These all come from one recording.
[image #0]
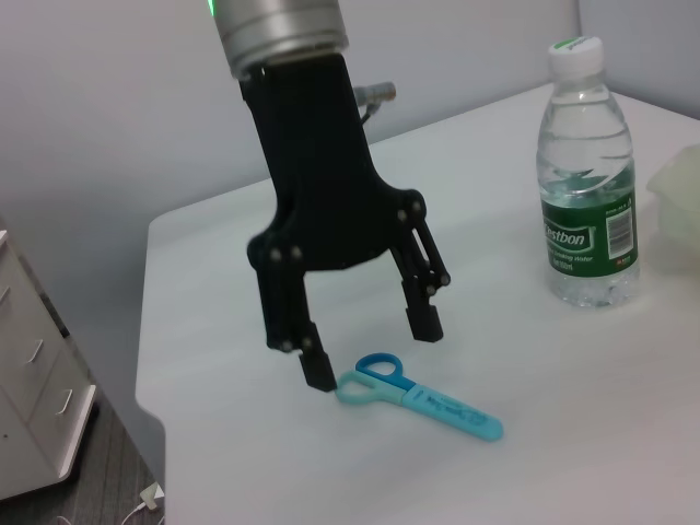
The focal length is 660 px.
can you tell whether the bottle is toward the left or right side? right
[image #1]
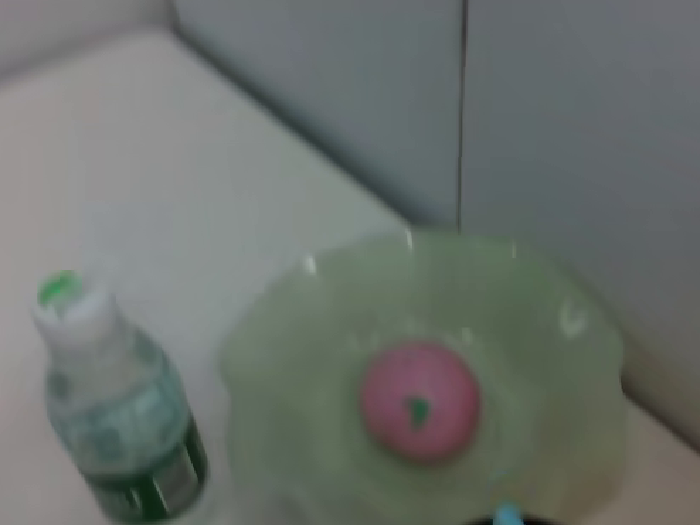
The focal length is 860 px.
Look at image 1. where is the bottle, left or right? left
